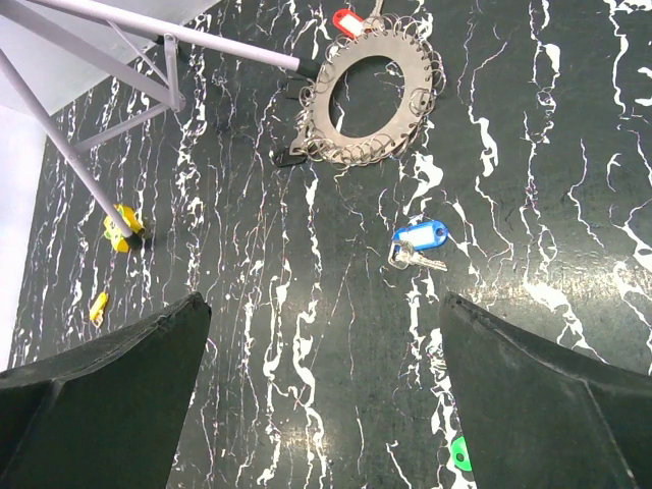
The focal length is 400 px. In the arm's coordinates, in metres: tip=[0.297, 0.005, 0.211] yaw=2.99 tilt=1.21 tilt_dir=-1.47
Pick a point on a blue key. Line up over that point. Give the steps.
Blue key: at (426, 234)
Spot straight below the gripper: (466, 330)
Error right in the image ≈ -0.025 m
Error up in the image ≈ 0.080 m
Image right, in the arm's axes = (cos(yaw), sin(yaw)) = (cos(2.99), sin(2.99)) = (-0.989, 0.151)
Image up, in the arm's axes = (-sin(yaw), cos(yaw)) = (-0.151, -0.989)
Move = error right × image right + error up × image up = -0.025 × (-0.989, 0.151) + 0.080 × (-0.151, -0.989) = (0.013, -0.083) m
New position = tip + move = (0.297, 0.005) + (0.013, -0.083) = (0.310, -0.078) m
Distance to move = √(0.013² + (-0.083)²) = 0.084 m
Lined up before the move (within 0.02 m)? 0.084 ≥ 0.02, so no
